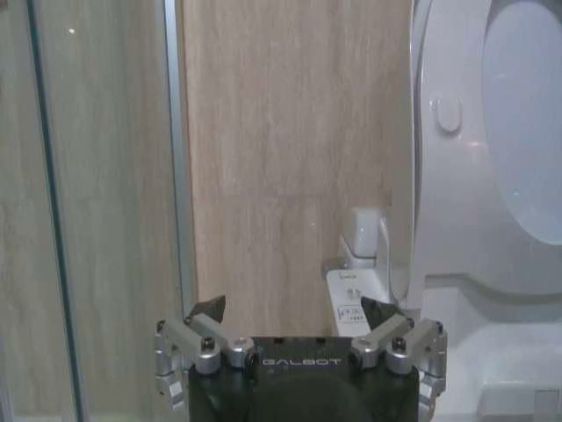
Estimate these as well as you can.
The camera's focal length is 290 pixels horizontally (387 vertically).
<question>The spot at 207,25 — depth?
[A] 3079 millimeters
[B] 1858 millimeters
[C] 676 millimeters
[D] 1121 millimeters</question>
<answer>[C]</answer>
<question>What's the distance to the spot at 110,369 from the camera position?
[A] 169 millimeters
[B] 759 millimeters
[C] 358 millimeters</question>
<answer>[B]</answer>
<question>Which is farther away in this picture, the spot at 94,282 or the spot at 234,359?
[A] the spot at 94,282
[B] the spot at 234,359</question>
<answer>[A]</answer>
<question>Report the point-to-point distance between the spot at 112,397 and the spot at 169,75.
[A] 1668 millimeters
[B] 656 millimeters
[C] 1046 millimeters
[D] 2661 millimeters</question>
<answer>[B]</answer>
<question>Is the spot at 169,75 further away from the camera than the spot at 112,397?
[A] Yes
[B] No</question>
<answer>[B]</answer>
